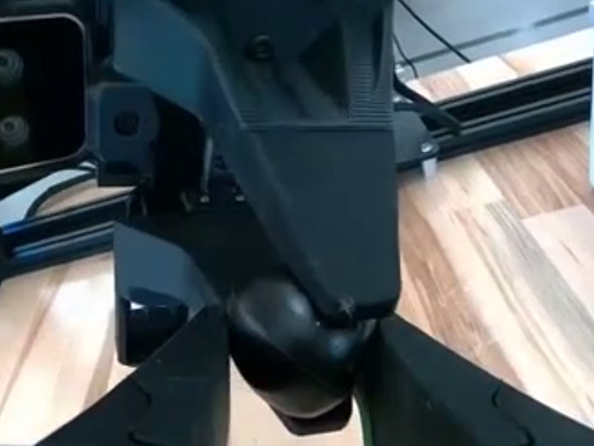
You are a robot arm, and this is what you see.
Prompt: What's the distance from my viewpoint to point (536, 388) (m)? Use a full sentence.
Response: In camera coordinates, point (536, 388) has a depth of 0.324 m.

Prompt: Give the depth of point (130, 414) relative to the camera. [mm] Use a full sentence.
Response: Point (130, 414) lies at roughly 63 mm from the camera.

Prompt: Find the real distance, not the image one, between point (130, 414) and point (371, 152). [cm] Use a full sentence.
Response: Measured point to point, point (130, 414) and point (371, 152) are 6.2 cm apart.

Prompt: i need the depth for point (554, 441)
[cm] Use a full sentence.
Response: In this image, the depth of point (554, 441) is roughly 6.2 cm.

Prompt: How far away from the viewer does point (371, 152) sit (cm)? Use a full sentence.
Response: From where the picture was taken, point (371, 152) is about 10.5 cm away.

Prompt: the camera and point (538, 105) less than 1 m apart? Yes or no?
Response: Yes

